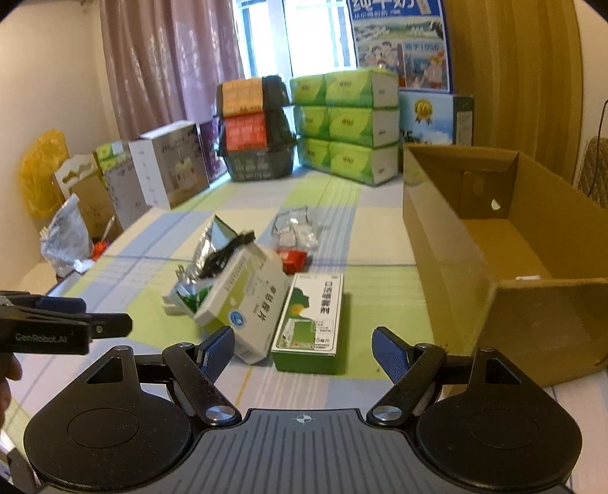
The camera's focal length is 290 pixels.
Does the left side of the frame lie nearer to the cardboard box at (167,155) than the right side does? Yes.
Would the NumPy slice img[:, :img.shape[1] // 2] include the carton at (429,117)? No.
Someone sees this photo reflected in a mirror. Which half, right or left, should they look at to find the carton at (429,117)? Left.
